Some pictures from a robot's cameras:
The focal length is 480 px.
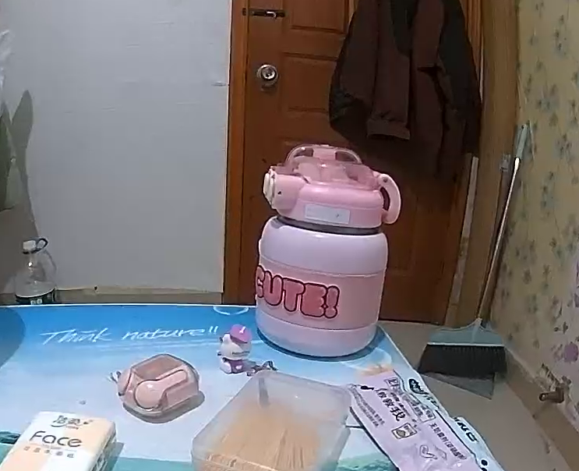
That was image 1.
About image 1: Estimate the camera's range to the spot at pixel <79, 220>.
roughly 5.4 ft
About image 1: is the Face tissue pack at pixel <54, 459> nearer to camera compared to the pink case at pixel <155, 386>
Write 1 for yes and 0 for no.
1
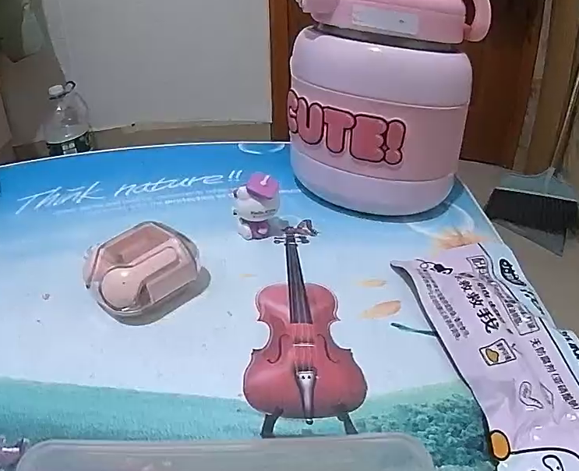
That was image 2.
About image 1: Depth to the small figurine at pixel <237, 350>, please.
roughly 1.1 ft
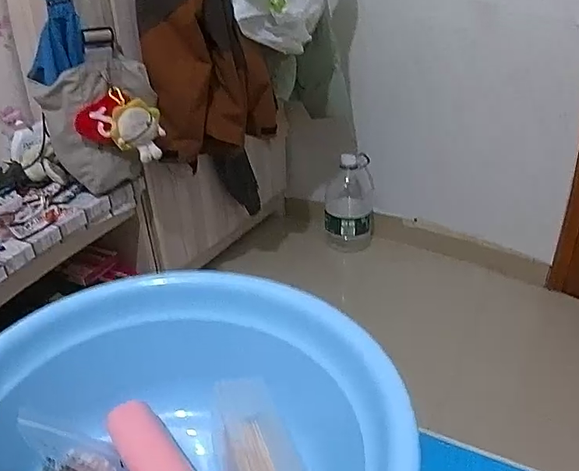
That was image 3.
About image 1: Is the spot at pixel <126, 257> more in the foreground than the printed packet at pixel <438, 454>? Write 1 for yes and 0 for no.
0
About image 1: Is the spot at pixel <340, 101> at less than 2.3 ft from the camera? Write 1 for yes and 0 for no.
0
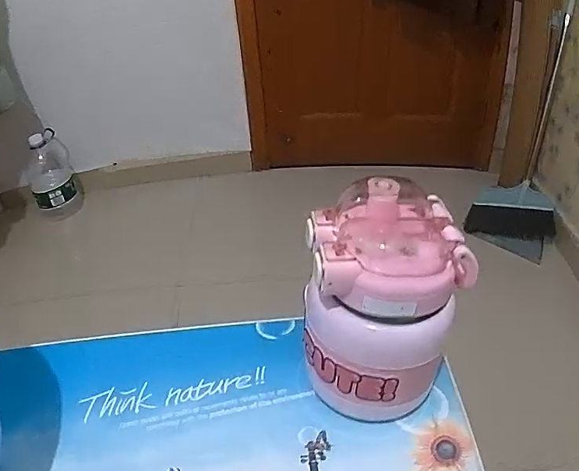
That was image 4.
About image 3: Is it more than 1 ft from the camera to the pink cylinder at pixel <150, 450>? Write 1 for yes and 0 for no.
0
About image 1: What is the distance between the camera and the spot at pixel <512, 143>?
roughly 5.1 ft
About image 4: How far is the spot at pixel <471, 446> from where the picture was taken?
roughly 1.0 ft
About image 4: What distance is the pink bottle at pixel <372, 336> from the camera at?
roughly 0.9 ft
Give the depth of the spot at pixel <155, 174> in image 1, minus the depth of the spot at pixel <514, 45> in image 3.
1.5 ft
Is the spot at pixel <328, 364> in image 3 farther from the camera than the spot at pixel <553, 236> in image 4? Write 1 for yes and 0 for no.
0
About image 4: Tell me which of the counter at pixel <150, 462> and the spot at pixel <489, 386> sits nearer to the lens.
the counter at pixel <150, 462>
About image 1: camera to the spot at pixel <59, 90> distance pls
roughly 5.0 ft
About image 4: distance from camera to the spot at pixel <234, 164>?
roughly 5.6 ft
